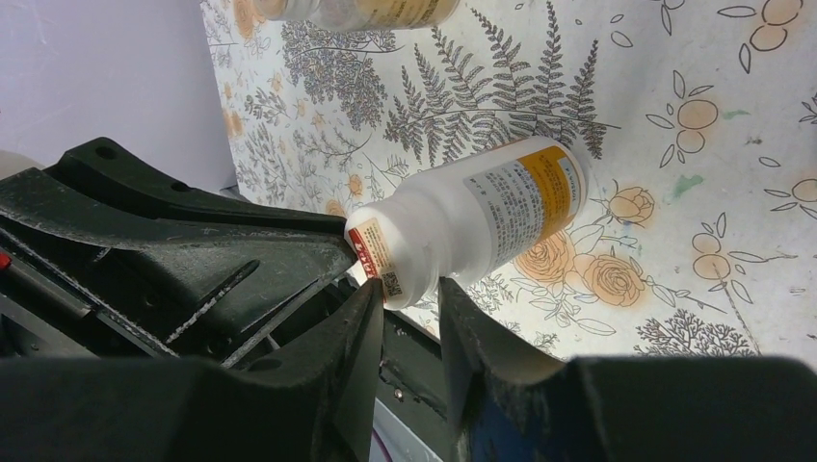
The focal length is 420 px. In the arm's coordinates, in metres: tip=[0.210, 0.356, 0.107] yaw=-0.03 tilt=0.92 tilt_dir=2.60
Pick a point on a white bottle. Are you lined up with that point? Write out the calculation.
White bottle: pixel (469, 212)
Where the gripper would land, going straight down: (410, 286)
Error right in the picture ≈ 0.004 m
Error up in the picture ≈ 0.023 m
Picture right, in the arm's axes = (cos(yaw), sin(yaw)) = (cos(-0.03), sin(-0.03)) = (1.000, -0.030)
Picture up, in the arm's axes = (-sin(yaw), cos(yaw)) = (0.030, 1.000)
Move = error right × picture right + error up × picture up = 0.004 × (1.000, -0.030) + 0.023 × (0.030, 1.000) = (0.005, 0.023) m
Target = tip + move = (0.210, 0.356) + (0.005, 0.023) = (0.215, 0.379) m
Distance to move = √(0.005² + 0.023²) = 0.024 m
Lined up (within 0.02 m)? 0.024 ≥ 0.02, so no
